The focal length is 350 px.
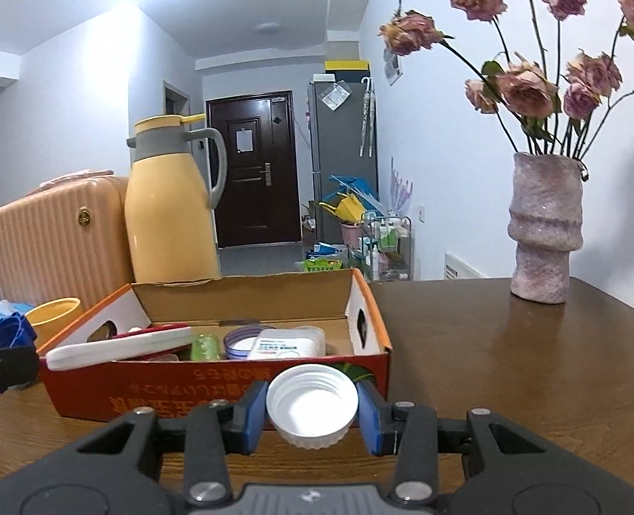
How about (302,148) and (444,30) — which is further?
(302,148)

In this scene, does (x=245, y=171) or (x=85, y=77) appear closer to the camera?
(x=85, y=77)

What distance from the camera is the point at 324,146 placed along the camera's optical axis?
9.518 feet

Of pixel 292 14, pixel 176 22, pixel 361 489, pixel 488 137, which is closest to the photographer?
pixel 361 489

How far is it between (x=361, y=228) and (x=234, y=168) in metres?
2.74

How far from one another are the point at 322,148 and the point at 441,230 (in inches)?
64.71

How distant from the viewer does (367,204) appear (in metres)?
2.50

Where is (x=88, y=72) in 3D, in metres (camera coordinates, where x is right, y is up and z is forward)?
(-1.879, 1.644, 2.187)

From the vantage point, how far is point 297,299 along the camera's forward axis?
0.46 metres

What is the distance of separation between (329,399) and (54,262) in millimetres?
539

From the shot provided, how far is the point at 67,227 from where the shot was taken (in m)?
0.44

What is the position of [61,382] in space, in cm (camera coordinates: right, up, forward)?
(-23.5, -10.6, 24.3)

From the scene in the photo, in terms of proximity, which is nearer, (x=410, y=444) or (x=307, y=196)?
(x=410, y=444)

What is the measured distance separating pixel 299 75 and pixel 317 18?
111.1cm

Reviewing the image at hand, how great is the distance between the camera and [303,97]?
4262 millimetres

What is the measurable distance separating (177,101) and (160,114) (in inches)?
29.35

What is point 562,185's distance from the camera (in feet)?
1.39

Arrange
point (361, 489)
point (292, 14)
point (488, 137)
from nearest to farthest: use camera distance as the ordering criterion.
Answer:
point (361, 489), point (488, 137), point (292, 14)

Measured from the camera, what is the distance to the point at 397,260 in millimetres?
2041

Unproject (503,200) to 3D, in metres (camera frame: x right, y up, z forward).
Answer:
(0.586, 0.196, 0.990)

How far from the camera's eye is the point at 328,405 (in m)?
0.13

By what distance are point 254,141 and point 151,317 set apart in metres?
4.28

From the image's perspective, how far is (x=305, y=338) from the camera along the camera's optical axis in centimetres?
32.0
